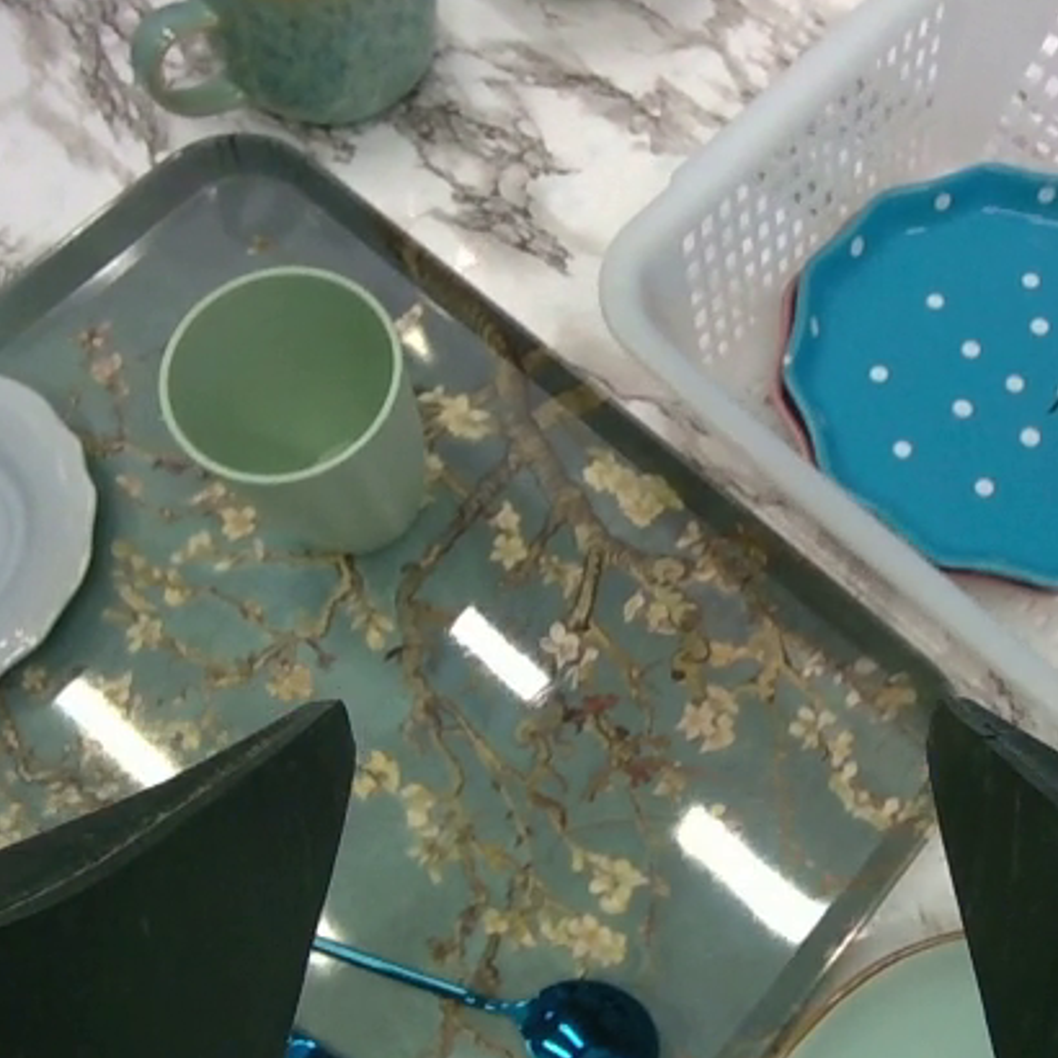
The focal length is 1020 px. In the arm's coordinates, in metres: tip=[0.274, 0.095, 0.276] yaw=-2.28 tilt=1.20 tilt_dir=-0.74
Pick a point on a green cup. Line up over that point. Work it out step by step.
Green cup: at (323, 45)
Going straight down, the gripper lands at: (623, 853)
Offset right in the image ≈ -0.130 m
Offset up in the image ≈ 0.334 m
Image right, in the arm's axes = (cos(yaw), sin(yaw)) = (cos(-2.28), sin(-2.28)) = (-0.651, -0.759)
Image up, in the arm's axes = (-sin(yaw), cos(yaw)) = (0.759, -0.651)
Move = offset right · image right + offset up · image up = -0.130 · (-0.651, -0.759) + 0.334 · (0.759, -0.651) = (0.338, -0.119) m
Goal = tip + move = (0.274, 0.095) + (0.338, -0.119) = (0.612, -0.024) m
Distance to move = √(0.338² + (-0.119)²) = 0.358 m
Already lined up (within 0.02 m)? 0.358 ≥ 0.02, so no
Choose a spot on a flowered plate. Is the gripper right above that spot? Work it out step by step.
Flowered plate: at (1023, 365)
Going straight down, the gripper lands at: (623, 853)
Offset right in the image ≈ 0.170 m
Offset up in the image ≈ 0.198 m
Image right, in the arm's axes = (cos(yaw), sin(yaw)) = (cos(-2.28), sin(-2.28)) = (-0.651, -0.759)
Image up, in the arm's axes = (-sin(yaw), cos(yaw)) = (0.759, -0.651)
Move = offset right · image right + offset up · image up = 0.170 · (-0.651, -0.759) + 0.198 · (0.759, -0.651) = (0.040, -0.258) m
Goal = tip + move = (0.274, 0.095) + (0.040, -0.258) = (0.314, -0.163) m
Distance to move = √(0.040² + (-0.258)²) = 0.261 m
Lined up (within 0.02 m)? 0.261 ≥ 0.02, so no
